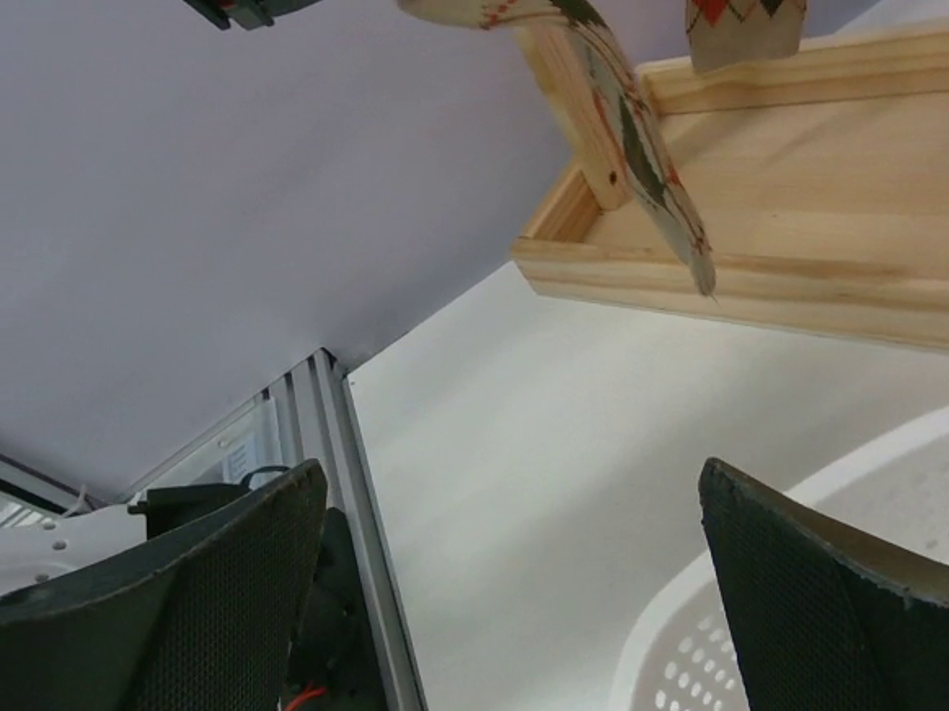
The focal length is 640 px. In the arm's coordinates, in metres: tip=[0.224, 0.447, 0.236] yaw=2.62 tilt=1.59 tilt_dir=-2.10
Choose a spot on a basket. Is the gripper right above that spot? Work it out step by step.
Basket: at (948, 485)
Going straight down, the gripper lands at: (701, 686)
Gap right in the image: about 0.118 m
Gap up in the image: about 0.058 m
Image right, in the arm's axes = (cos(yaw), sin(yaw)) = (cos(2.62), sin(2.62)) = (-0.867, 0.498)
Image up, in the arm's axes = (-sin(yaw), cos(yaw)) = (-0.498, -0.867)
Move = gap right * image right + gap up * image up = 0.118 * (-0.867, 0.498) + 0.058 * (-0.498, -0.867) = (-0.131, 0.008) m
New position = tip + move = (0.224, 0.447) + (-0.131, 0.008) = (0.093, 0.455) m
Length of the move = sqrt((-0.131)^2 + 0.008^2) = 0.131 m
Lined up (within 0.02 m)? 0.131 >= 0.02, so no
